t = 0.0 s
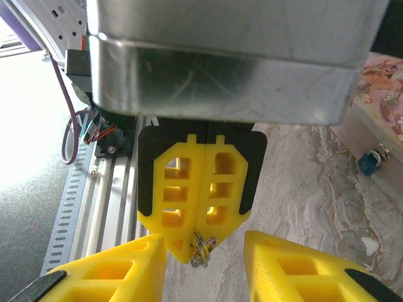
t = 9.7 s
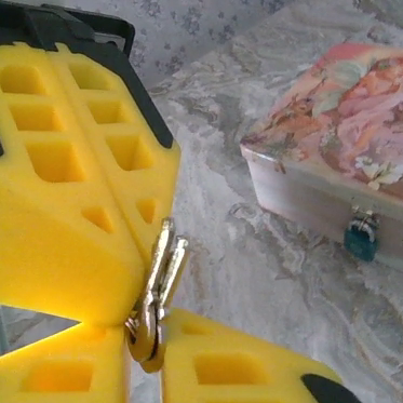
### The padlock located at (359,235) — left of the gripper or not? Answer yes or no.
no

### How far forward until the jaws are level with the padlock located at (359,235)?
about 8.2 inches

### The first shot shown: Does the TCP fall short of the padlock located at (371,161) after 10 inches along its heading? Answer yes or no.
no

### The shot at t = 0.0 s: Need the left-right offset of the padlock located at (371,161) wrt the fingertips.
right: 8.6 inches

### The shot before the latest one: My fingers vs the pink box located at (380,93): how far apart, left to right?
right: 9.1 inches

